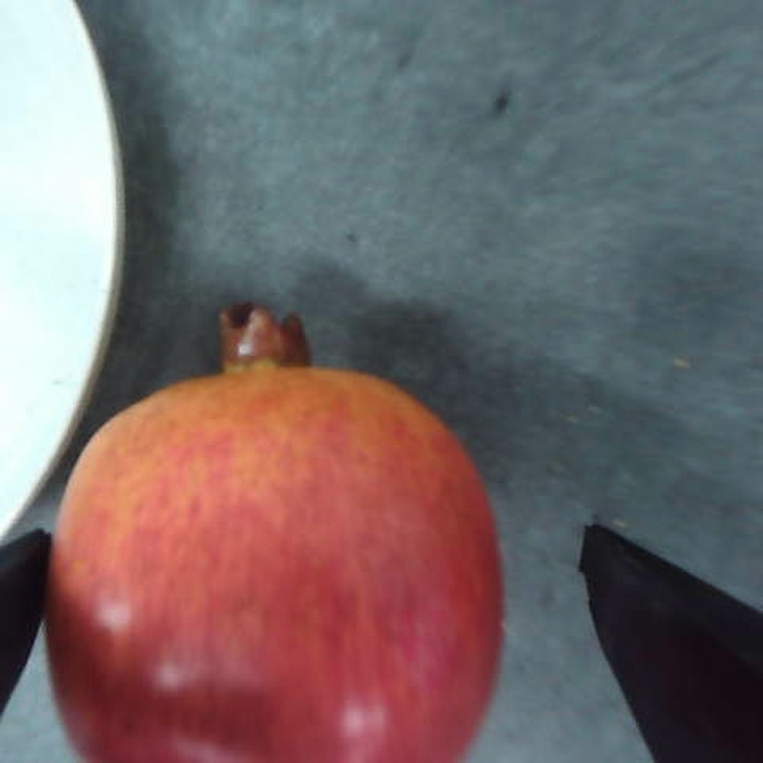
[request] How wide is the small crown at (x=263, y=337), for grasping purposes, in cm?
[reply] 1.4 centimeters.
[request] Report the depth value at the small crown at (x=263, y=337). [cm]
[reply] 11.9 centimeters.
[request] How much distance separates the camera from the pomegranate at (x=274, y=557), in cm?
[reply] 9.2 centimeters.
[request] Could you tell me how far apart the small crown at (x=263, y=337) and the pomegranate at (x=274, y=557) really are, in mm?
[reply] 40 millimeters.
